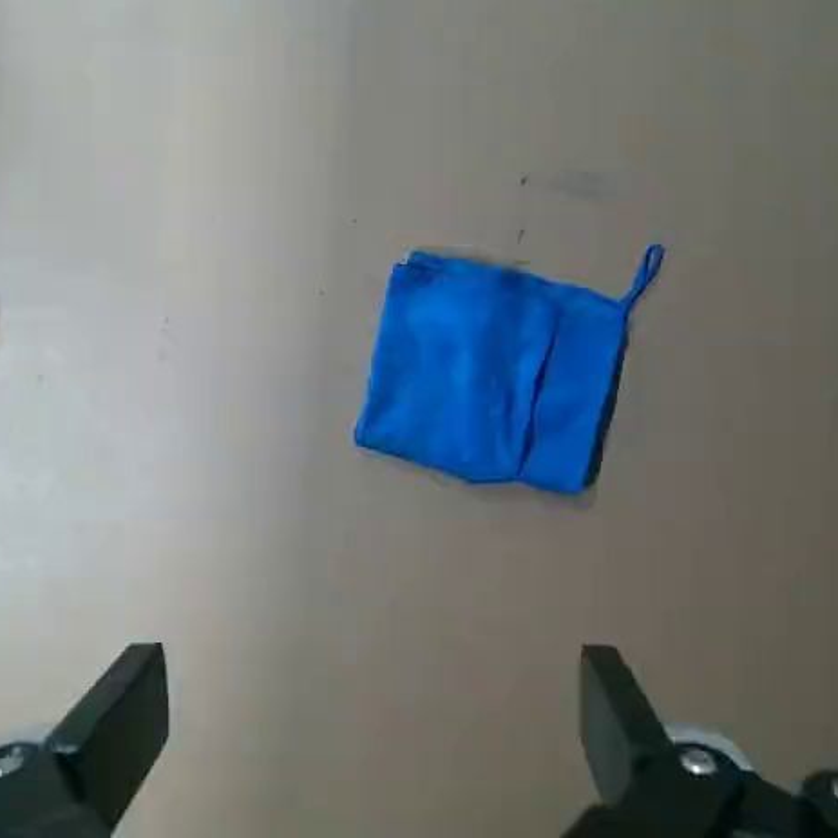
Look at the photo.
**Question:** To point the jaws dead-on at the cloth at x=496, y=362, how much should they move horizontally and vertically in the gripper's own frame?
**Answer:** 6.3 cm to the right; 4.6 cm up

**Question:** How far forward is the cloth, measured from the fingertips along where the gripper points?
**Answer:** 34.3 cm

